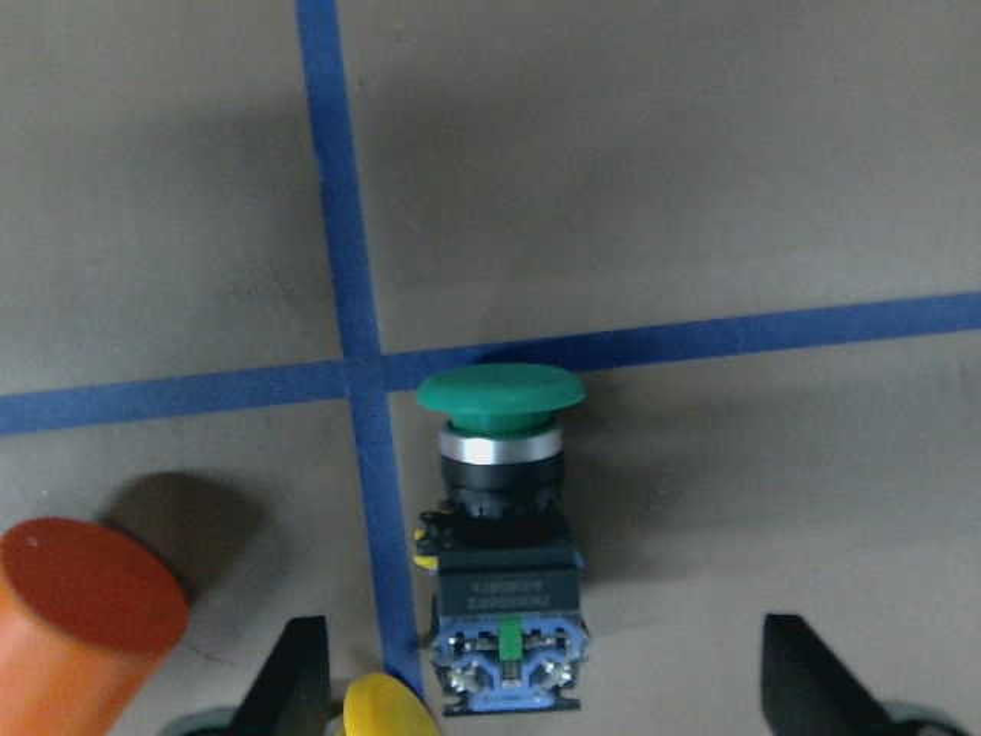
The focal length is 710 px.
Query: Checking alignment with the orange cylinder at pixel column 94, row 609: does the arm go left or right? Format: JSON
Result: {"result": "left"}
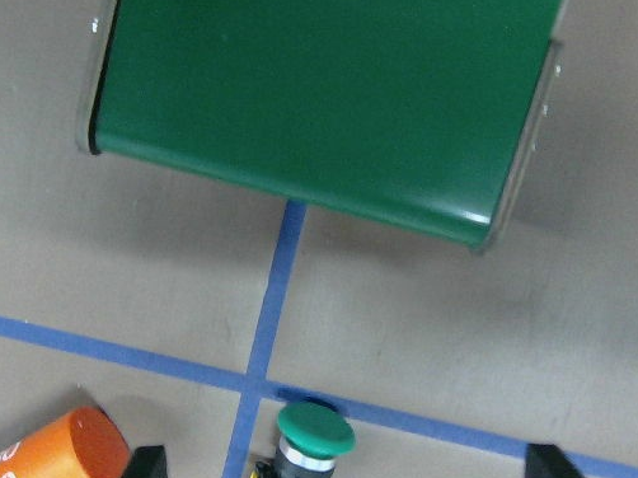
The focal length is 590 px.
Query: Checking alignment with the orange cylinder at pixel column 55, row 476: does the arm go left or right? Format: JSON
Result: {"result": "left"}
